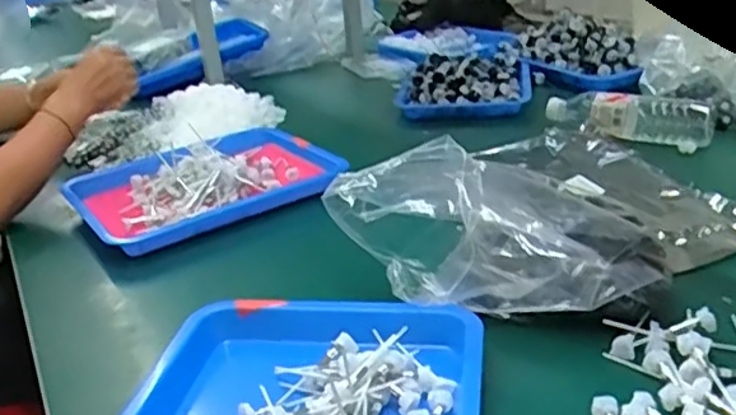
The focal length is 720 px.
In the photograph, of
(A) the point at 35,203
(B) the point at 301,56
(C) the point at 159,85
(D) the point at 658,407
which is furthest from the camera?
(B) the point at 301,56

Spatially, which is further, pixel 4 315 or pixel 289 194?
pixel 4 315

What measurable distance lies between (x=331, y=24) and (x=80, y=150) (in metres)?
0.74

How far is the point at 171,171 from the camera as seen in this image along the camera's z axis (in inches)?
40.34

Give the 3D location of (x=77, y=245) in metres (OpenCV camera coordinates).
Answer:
(-0.379, 0.049, 0.941)

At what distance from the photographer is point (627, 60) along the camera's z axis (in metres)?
1.35

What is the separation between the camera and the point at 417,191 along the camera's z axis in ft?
2.22

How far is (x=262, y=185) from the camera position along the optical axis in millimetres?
1019

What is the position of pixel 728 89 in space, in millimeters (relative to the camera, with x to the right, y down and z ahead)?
(555, -181, 1111)

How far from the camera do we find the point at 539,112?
118.6cm

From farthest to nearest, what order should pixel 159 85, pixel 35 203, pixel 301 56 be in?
pixel 301 56 > pixel 159 85 > pixel 35 203

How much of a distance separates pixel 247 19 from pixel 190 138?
0.77 meters

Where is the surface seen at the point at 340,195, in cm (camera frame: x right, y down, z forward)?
(-2.6, -1.1, 68.6)

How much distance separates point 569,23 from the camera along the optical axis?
1.44 meters

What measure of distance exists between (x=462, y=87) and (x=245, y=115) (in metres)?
0.39

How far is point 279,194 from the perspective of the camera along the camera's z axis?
0.94 metres

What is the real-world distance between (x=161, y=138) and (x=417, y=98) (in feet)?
1.54

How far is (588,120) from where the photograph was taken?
3.493 ft

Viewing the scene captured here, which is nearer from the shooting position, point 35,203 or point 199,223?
point 199,223

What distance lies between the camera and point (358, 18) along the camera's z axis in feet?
5.61

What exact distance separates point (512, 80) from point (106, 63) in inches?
27.56

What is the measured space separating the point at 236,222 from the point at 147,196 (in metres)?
0.18

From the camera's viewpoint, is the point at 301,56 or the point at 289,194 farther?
the point at 301,56
